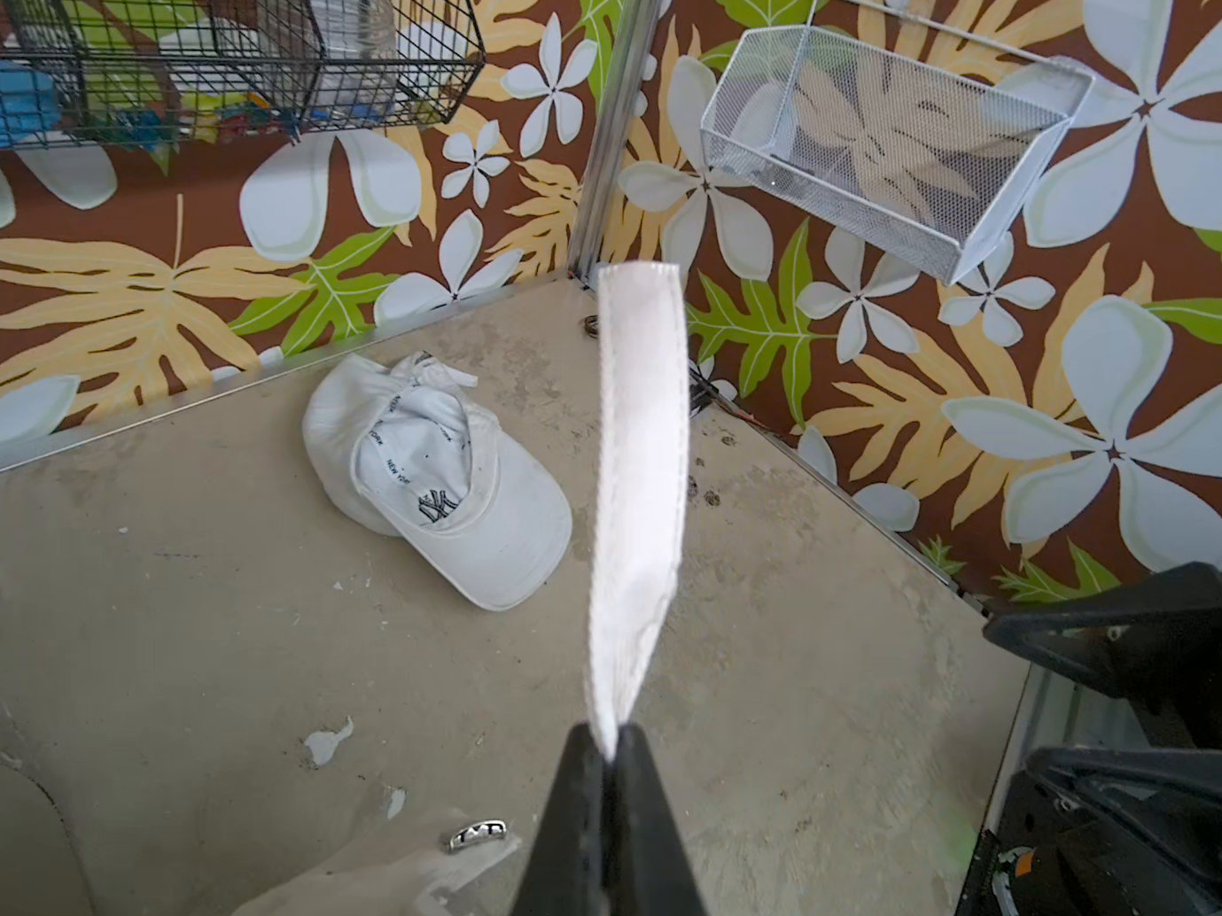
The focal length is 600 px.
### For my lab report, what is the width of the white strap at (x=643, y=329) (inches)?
about 0.5 inches

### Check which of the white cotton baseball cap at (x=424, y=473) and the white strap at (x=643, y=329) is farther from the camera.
the white cotton baseball cap

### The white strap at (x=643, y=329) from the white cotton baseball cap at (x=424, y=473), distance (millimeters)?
about 488 millimeters

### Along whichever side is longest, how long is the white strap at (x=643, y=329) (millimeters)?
about 72 millimeters

